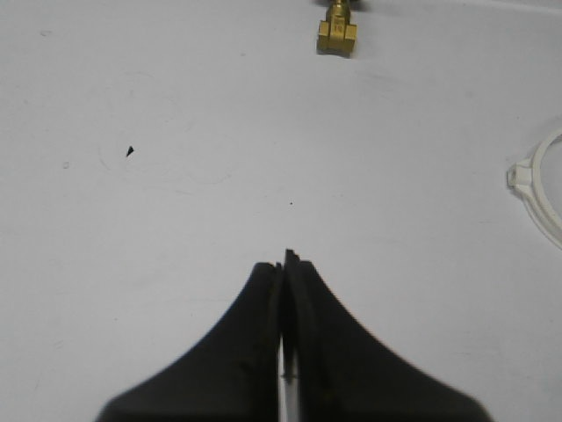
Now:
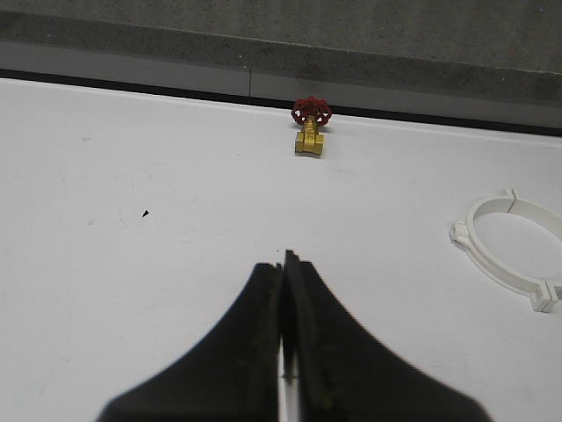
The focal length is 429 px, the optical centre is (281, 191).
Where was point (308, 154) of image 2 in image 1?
[335, 52]
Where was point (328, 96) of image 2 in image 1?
out of view
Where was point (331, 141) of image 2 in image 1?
[367, 26]
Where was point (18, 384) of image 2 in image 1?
[10, 377]
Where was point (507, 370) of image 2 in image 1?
[545, 360]
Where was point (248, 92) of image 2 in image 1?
out of view
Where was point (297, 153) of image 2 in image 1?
[320, 51]
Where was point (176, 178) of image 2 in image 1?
[165, 94]
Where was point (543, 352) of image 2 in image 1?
out of view
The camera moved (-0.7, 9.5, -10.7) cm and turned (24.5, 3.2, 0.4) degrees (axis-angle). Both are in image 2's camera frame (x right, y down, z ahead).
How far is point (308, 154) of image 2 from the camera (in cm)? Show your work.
In image 1: (335, 52)
Lens distortion: small
Corrected for the turn = (335, 52) rotated by (-24.5, -3.2, -0.4) degrees = (308, 240)
Disparity in y = 240 - 154 = 86 px
Pixels from centre = 240 - 191 = 49 px
Depth = (focal length * move down - pixels from centre * move ahead) / disparity = (429 * 9.5 - 49 * (-10.7)) / 86 = (4075.5 - (-524.3)) / 86 = 4599.8 / 86 = 53.5 cm
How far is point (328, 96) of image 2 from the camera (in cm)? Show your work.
In image 1: out of view, so can't triangulate
Depth by eye ~ 59.7 cm
